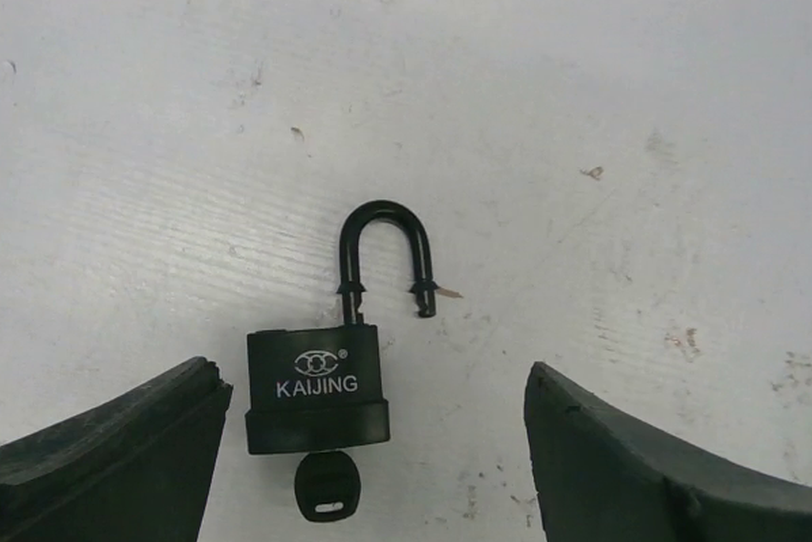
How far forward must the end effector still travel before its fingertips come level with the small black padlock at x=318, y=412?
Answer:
31 millimetres
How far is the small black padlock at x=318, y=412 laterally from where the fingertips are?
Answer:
Left by 23 millimetres
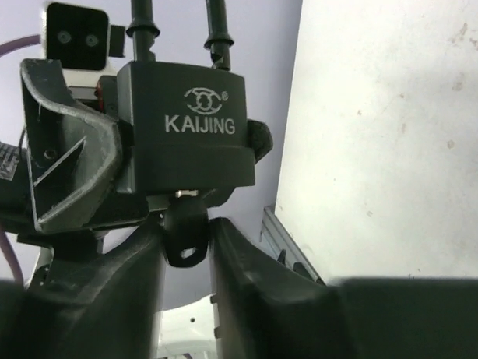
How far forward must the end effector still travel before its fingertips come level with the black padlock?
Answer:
19 millimetres
